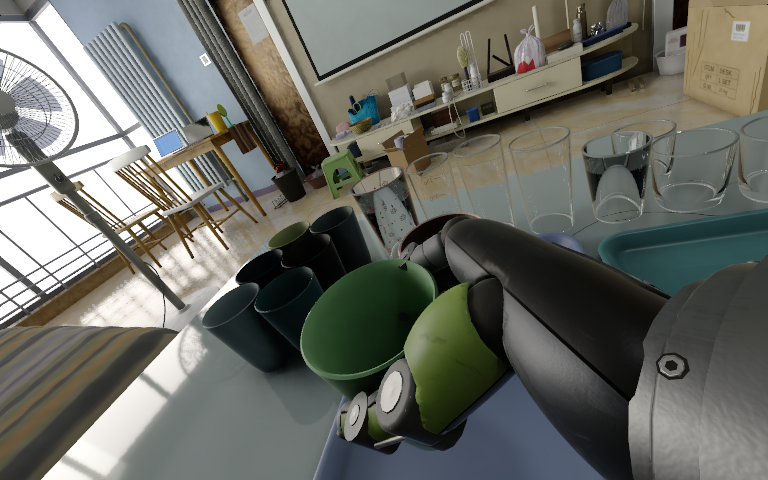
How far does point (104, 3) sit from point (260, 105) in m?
1.721

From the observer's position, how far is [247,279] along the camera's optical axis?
43.7 centimetres

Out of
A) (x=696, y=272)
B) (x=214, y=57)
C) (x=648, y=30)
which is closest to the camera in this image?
(x=696, y=272)

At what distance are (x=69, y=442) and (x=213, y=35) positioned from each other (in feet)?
8.949

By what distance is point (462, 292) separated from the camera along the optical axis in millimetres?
91

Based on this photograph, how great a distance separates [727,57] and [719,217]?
5.054ft

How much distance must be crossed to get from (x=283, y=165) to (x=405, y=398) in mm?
2836

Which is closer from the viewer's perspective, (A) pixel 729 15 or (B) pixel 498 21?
(A) pixel 729 15

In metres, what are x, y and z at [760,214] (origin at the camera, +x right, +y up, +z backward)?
(0.342, 0.023, -0.281)

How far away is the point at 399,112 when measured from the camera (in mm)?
2174

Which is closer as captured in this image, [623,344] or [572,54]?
[623,344]

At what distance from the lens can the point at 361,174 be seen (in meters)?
2.363

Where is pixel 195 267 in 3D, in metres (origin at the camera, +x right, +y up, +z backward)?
(-1.426, -0.208, -2.341)

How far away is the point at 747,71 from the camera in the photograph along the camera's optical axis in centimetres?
113.0

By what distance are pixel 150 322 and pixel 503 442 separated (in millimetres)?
2188

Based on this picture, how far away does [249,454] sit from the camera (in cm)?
30.3

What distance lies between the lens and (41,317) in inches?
104.89

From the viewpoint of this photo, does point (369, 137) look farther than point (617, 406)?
Yes

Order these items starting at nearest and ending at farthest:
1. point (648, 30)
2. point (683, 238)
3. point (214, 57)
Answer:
point (683, 238), point (648, 30), point (214, 57)

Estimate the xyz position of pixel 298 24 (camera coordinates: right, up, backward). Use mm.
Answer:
(-623, 1571, -2255)

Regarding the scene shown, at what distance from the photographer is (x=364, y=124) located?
2.300 m

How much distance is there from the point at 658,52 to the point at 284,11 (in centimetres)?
248.6

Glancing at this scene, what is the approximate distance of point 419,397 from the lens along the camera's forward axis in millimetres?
92
